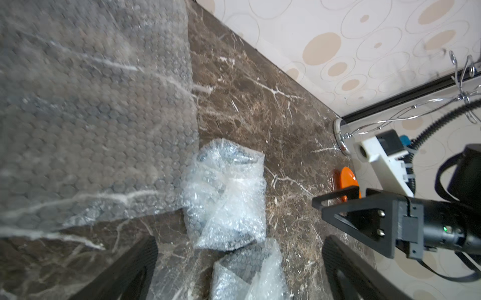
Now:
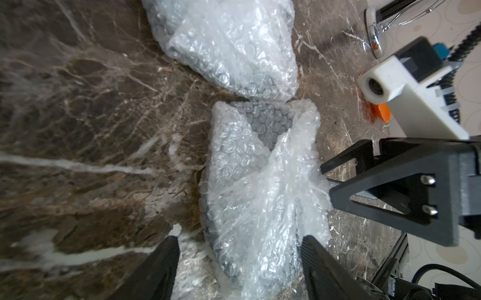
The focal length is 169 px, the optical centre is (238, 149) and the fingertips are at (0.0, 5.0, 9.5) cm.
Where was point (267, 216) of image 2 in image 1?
out of view
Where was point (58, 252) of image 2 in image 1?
out of view
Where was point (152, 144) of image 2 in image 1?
[180, 292]
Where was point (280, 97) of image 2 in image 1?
[255, 241]
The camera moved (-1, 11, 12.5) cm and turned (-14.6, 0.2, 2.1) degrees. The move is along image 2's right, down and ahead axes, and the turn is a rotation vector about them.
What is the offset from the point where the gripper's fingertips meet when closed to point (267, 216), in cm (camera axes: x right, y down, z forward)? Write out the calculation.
Same point in image 1: out of view, so can't triangulate
Estimated depth ≈ 11.4 cm
Right of the camera ≈ 2.0 cm
Down from the camera ≈ 4.2 cm
Offset = (right, down, depth) - fingertips = (2.0, 4.2, 11.4) - (0.0, 5.0, 9.5) = (2.0, -0.8, 1.9) cm
Would the fingertips close on that exact spot? no
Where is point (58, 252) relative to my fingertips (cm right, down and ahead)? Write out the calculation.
Same point in image 1: out of view, so can't triangulate
Estimated depth ≈ 7.9 cm
Right of the camera ≈ -8.5 cm
Down from the camera ≈ 4.5 cm
Offset = (right, down, depth) - fingertips = (-8.5, 4.5, 7.9) - (0.0, 5.0, 9.5) = (-8.5, -0.5, -1.6) cm
Would the fingertips close on that exact spot? no
